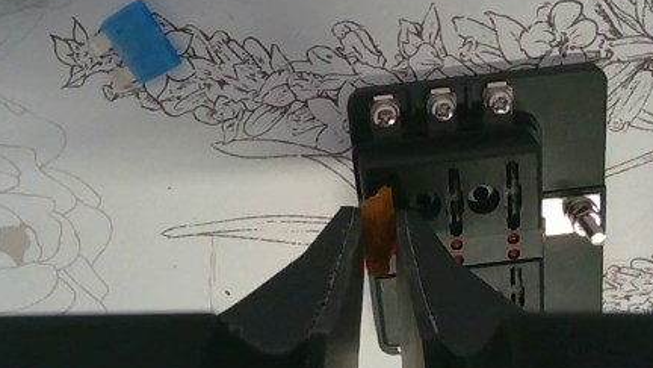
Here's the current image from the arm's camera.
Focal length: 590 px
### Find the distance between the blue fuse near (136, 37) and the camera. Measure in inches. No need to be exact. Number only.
6

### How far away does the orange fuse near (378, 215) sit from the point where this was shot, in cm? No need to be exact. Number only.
14

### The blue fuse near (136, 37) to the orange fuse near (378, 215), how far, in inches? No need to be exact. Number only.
3

